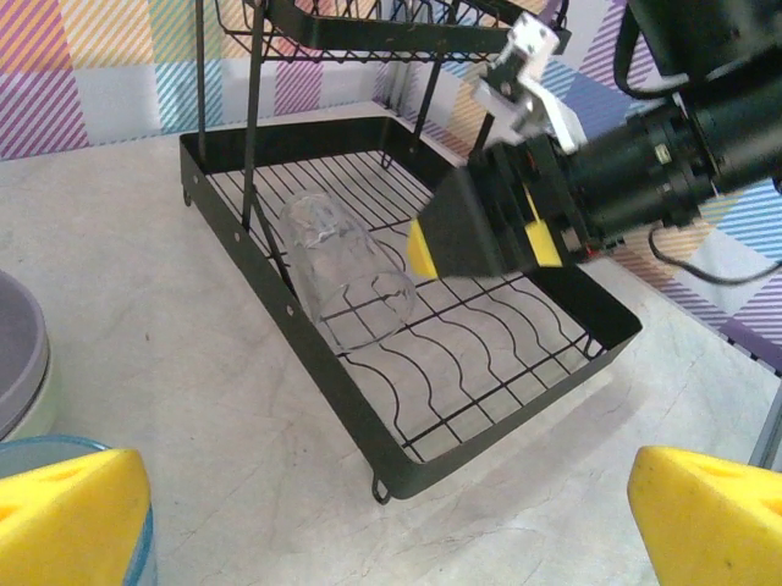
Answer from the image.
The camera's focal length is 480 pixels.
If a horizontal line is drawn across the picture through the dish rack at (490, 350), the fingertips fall below it.
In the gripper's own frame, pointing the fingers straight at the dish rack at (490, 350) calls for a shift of 10 centimetres to the right and 18 centimetres down.
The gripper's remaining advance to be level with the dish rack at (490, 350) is 33 centimetres.
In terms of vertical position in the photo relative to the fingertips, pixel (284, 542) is further down.
